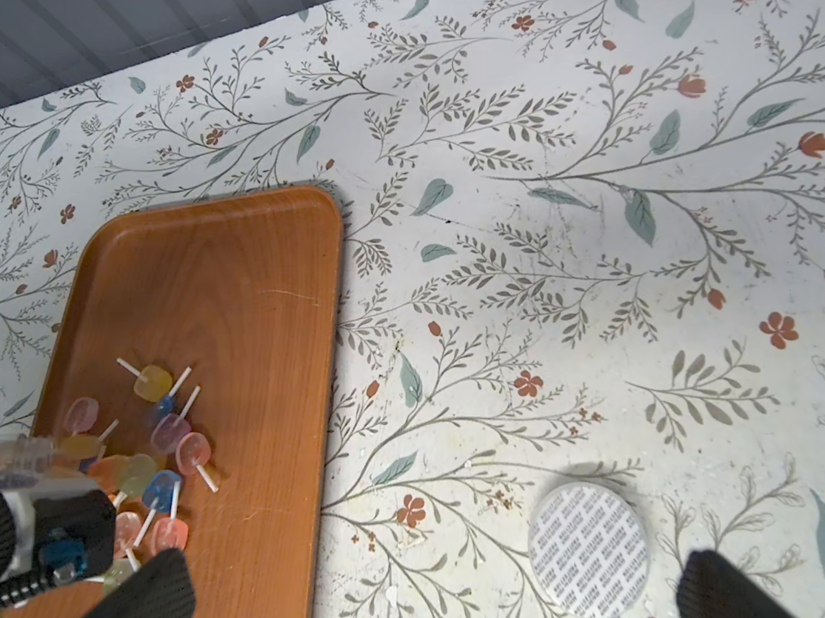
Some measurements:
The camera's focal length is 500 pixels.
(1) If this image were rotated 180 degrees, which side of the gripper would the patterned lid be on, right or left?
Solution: left
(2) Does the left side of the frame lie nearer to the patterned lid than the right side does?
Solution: no
